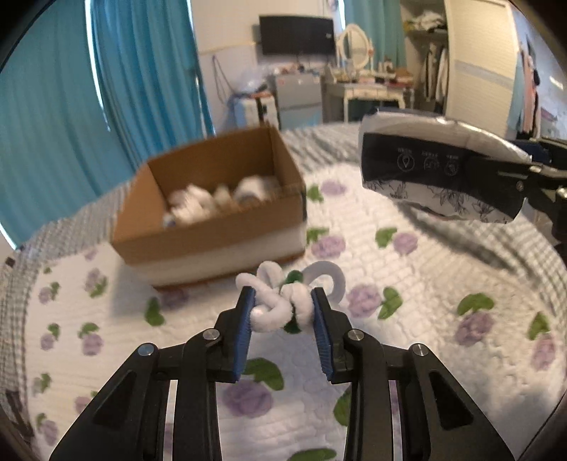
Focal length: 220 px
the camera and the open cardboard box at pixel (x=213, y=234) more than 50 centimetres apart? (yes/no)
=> No.
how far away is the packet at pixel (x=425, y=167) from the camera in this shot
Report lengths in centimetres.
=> Approximately 9.7 centimetres.
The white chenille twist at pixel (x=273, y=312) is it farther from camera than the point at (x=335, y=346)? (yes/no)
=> Yes.
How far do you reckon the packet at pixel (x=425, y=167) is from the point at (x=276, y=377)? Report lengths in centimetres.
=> Approximately 21.1 centimetres.
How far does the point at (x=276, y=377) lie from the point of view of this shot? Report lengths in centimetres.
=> Approximately 18.1 centimetres.
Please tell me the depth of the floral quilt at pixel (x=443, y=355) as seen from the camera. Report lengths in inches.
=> Approximately 6.3 inches.
